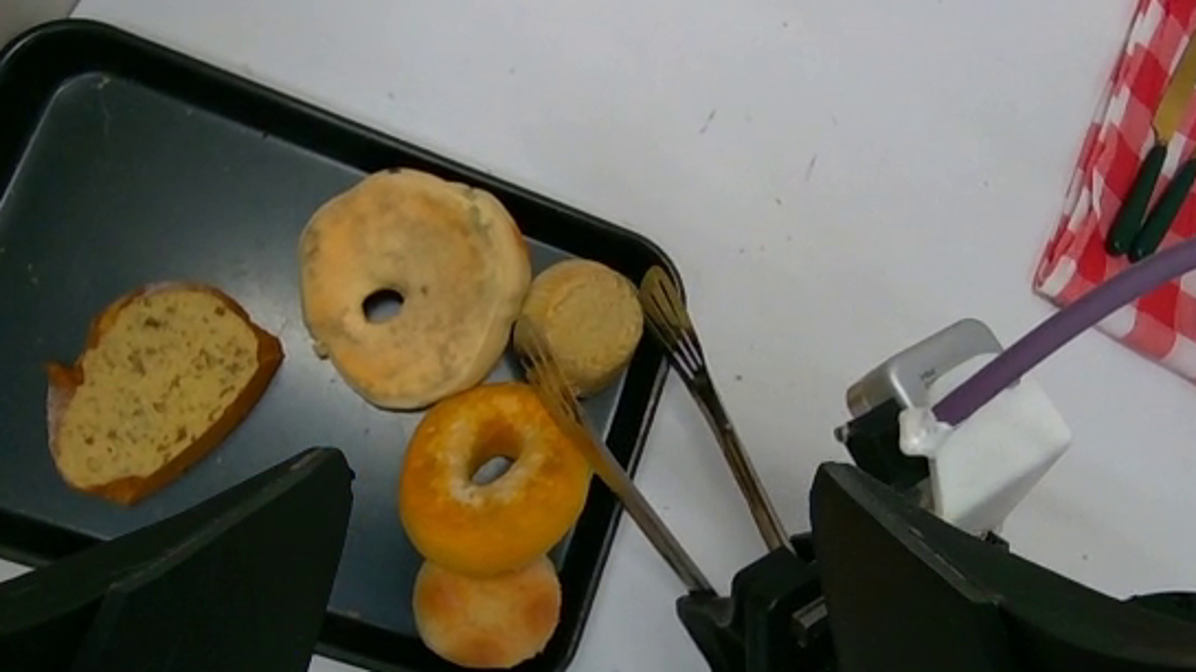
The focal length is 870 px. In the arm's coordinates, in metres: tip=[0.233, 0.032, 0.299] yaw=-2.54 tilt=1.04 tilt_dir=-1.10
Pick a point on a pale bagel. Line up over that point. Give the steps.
Pale bagel: at (413, 284)
Going straight down, the gripper lands at: (478, 489)
Gap right in the picture ≈ -0.031 m
Gap up in the picture ≈ 0.093 m
Picture right, in the arm's axes = (cos(yaw), sin(yaw)) = (cos(-2.54), sin(-2.54)) = (-0.824, -0.566)
Picture up, in the arm's axes = (-sin(yaw), cos(yaw)) = (0.566, -0.824)
Move = gap right · picture right + gap up · picture up = -0.031 · (-0.824, -0.566) + 0.093 · (0.566, -0.824) = (0.078, -0.059) m
New position = tip + move = (0.233, 0.032) + (0.078, -0.059) = (0.311, -0.027) m
Length of the move = √(0.078² + (-0.059)²) = 0.098 m
Lined up before the move (within 0.02 m)? 0.098 ≥ 0.02, so no
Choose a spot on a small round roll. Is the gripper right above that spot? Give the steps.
Small round roll: at (580, 323)
Going straight down, the gripper lands at: (478, 489)
Gap right in the picture ≈ 0.047 m
Gap up in the picture ≈ 0.078 m
Picture right, in the arm's axes = (cos(yaw), sin(yaw)) = (cos(-2.54), sin(-2.54)) = (-0.824, -0.566)
Picture up, in the arm's axes = (-sin(yaw), cos(yaw)) = (0.566, -0.824)
Move = gap right · picture right + gap up · picture up = 0.047 · (-0.824, -0.566) + 0.078 · (0.566, -0.824) = (0.005, -0.091) m
New position = tip + move = (0.233, 0.032) + (0.005, -0.091) = (0.238, -0.059) m
Length of the move = √(0.005² + (-0.091)²) = 0.091 m
Lined up (within 0.02 m)? 0.091 ≥ 0.02, so no
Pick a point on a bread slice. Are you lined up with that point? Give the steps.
Bread slice: at (154, 385)
Going straight down, the gripper lands at: (478, 489)
Gap right in the picture ≈ -0.141 m
Gap up in the picture ≈ 0.045 m
Picture right, in the arm's axes = (cos(yaw), sin(yaw)) = (cos(-2.54), sin(-2.54)) = (-0.824, -0.566)
Picture up, in the arm's axes = (-sin(yaw), cos(yaw)) = (0.566, -0.824)
Move = gap right · picture right + gap up · picture up = -0.141 · (-0.824, -0.566) + 0.045 · (0.566, -0.824) = (0.142, 0.043) m
New position = tip + move = (0.233, 0.032) + (0.142, 0.043) = (0.375, 0.075) m
Length of the move = √(0.142² + 0.043²) = 0.148 m
Lined up (within 0.02 m)? 0.148 ≥ 0.02, so no
